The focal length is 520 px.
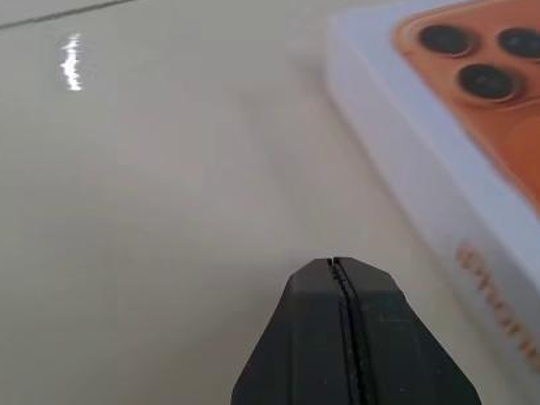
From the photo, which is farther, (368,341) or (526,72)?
(526,72)

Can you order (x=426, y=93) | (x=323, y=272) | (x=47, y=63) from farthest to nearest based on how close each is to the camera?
(x=47, y=63) → (x=426, y=93) → (x=323, y=272)

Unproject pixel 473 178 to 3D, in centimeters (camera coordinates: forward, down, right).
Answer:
(9.7, -0.5, 3.9)

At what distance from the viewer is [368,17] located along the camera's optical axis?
0.439 feet

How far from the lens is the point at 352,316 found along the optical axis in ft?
0.23

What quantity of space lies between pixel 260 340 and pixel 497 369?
51mm

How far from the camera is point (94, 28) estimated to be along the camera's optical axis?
0.16 m

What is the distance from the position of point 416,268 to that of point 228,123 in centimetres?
6.1

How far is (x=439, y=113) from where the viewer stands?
0.11 m

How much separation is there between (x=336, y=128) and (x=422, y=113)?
0.03 metres

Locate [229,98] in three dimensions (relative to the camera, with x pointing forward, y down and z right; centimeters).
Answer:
(14.4, -2.8, -1.1)

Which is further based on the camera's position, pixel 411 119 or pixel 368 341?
pixel 411 119

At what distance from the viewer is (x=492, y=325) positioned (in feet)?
0.32

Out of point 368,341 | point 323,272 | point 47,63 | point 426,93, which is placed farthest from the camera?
point 47,63

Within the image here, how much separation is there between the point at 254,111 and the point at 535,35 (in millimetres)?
74

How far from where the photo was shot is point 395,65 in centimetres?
12.1

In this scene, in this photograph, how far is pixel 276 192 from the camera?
0.395 feet

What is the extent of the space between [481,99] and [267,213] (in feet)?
0.17

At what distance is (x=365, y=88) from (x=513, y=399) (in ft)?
0.25

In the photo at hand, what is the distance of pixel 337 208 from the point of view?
0.392ft

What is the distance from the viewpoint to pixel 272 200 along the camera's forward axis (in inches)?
4.67

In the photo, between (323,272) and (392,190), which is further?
(392,190)

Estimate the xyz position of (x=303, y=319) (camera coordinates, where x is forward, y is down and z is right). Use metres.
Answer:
(0.070, 0.016, 0.005)
